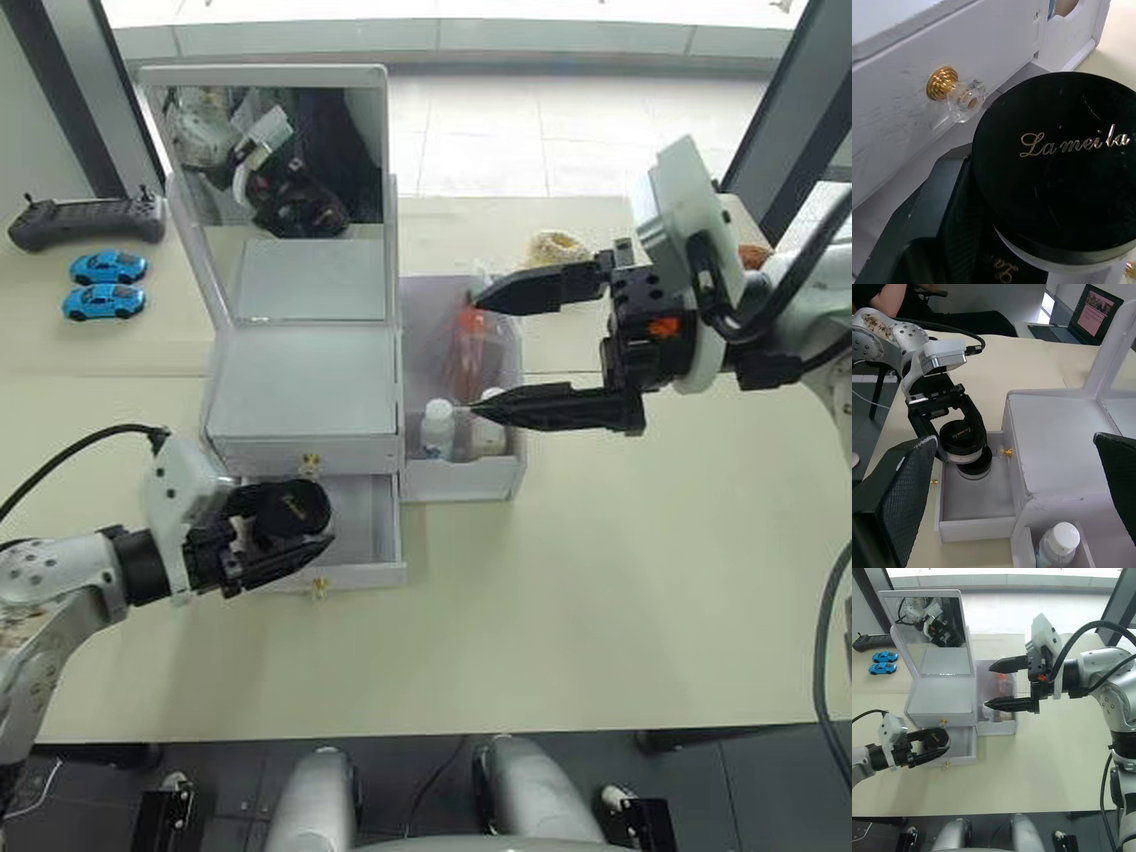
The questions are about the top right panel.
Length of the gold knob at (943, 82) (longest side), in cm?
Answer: Approximately 1.4 cm.
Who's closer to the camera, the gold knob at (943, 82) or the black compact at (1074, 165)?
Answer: The black compact.
